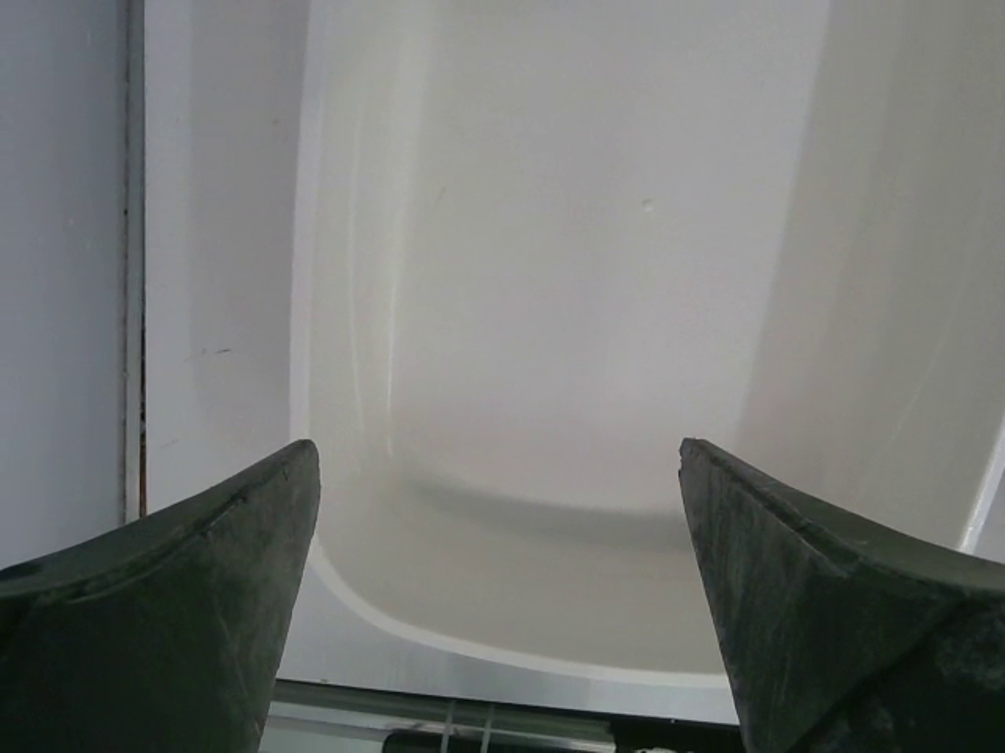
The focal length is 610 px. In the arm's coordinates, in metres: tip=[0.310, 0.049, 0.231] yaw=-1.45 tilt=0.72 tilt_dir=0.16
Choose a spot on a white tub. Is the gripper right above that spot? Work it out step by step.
White tub: at (605, 231)
Going straight down, the gripper lands at: (513, 351)
Error right in the image ≈ 0.052 m
Error up in the image ≈ 0.068 m
Image right, in the arm's axes = (cos(yaw), sin(yaw)) = (cos(-1.45), sin(-1.45)) = (0.121, -0.993)
Image up, in the arm's axes = (-sin(yaw), cos(yaw)) = (0.993, 0.121)
Move = error right * image right + error up * image up = 0.052 * (0.121, -0.993) + 0.068 * (0.993, 0.121) = (0.074, -0.043) m
New position = tip + move = (0.310, 0.049) + (0.074, -0.043) = (0.384, 0.006) m
Length of the move = sqrt(0.074^2 + (-0.043)^2) = 0.086 m
Lined up (within 0.02 m)? 0.086 >= 0.02, so no
